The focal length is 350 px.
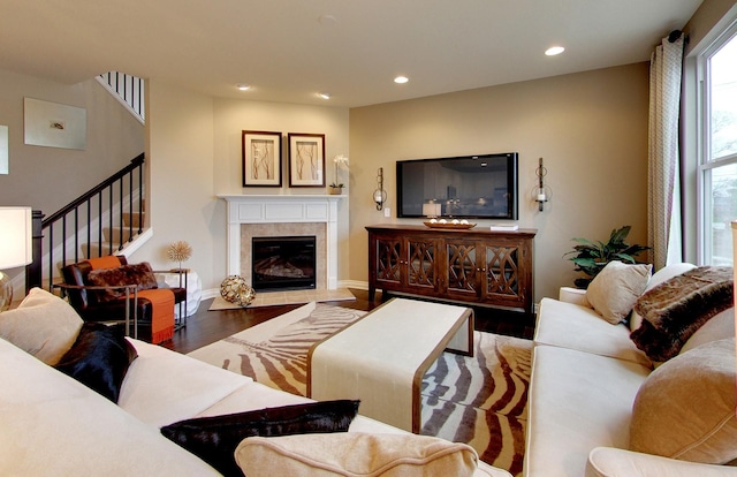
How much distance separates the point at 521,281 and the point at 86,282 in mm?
4055

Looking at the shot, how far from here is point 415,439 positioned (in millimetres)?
685

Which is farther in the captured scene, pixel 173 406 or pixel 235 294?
pixel 235 294

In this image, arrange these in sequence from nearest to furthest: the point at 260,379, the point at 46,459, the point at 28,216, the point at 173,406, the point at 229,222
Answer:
1. the point at 46,459
2. the point at 173,406
3. the point at 28,216
4. the point at 260,379
5. the point at 229,222

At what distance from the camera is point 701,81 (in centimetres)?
272

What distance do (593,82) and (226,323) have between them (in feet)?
15.3

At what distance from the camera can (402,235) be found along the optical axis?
14.4 feet

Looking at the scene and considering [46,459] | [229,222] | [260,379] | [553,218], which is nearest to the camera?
[46,459]

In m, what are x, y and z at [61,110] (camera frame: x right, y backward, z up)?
(-3.75, -4.33, 1.57)

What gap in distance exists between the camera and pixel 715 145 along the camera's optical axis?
2.59 meters

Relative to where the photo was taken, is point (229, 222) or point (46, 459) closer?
point (46, 459)

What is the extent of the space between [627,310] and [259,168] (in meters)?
4.35

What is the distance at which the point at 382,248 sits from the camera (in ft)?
15.0

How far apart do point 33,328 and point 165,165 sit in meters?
3.32

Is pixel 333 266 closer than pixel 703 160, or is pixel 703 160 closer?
pixel 703 160

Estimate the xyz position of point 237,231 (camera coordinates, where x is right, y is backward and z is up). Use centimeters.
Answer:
(-179, -485, 10)

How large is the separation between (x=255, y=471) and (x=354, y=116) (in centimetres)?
508

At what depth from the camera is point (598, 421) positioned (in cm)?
126

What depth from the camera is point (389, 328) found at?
2307 millimetres

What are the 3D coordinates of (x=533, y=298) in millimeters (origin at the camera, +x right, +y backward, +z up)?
(1858, -3990, -680)

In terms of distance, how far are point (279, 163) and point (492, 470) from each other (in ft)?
15.1

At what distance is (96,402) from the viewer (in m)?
0.77

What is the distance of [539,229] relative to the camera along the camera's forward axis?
411 cm
